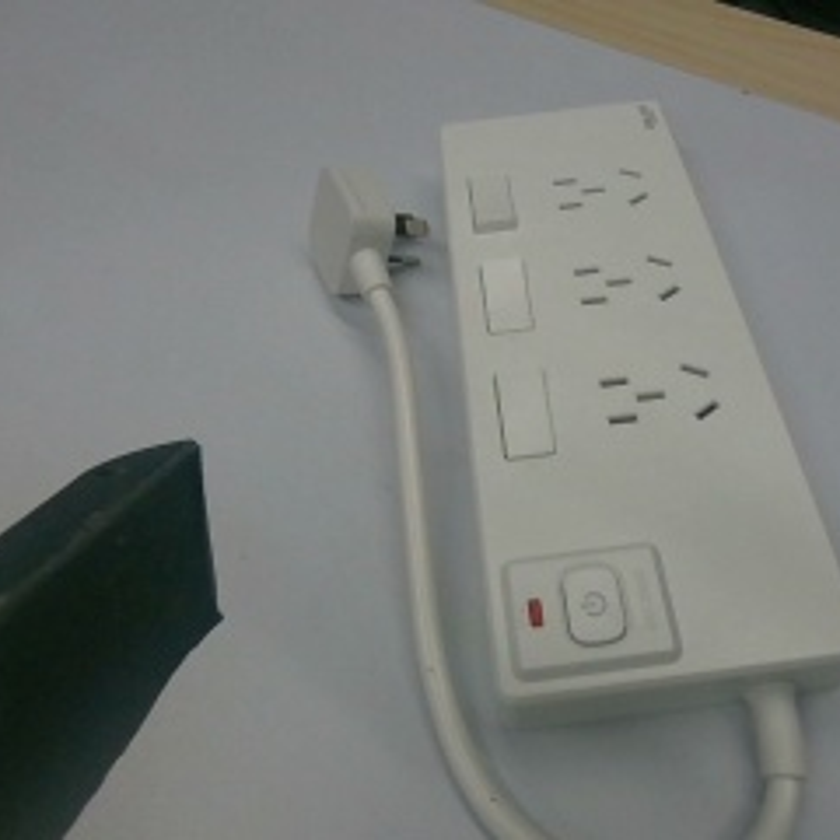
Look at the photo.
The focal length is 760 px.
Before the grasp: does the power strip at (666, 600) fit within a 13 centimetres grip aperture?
Yes.
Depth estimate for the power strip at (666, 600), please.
Around 17.6 centimetres.
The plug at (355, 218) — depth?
Around 24.6 centimetres.
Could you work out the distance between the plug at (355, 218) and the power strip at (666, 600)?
Around 15.3 centimetres.
